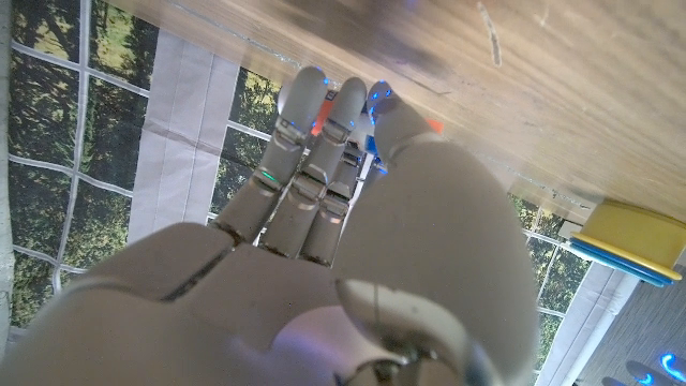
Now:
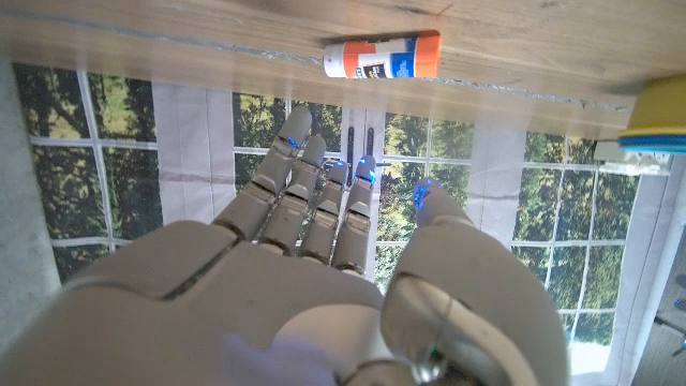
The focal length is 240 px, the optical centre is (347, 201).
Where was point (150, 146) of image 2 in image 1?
[142, 92]
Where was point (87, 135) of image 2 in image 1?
[76, 59]
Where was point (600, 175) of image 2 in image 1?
[560, 250]
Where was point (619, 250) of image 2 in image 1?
[557, 321]
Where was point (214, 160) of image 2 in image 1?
[205, 127]
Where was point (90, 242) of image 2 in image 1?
[52, 168]
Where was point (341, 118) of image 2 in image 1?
hidden
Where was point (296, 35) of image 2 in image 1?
[309, 56]
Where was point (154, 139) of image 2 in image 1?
[148, 87]
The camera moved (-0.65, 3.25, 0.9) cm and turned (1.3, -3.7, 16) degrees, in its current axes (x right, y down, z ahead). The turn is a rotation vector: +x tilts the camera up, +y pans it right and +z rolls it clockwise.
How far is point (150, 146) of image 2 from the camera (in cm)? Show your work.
Match in image 1: (142, 92)
Lens distortion: small, but non-square pixels can throw off triangulation
Depth ≈ 51.7 cm
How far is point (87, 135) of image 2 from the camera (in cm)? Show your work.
Match in image 1: (76, 59)
Lens distortion: small, but non-square pixels can throw off triangulation
Depth ≈ 50.3 cm
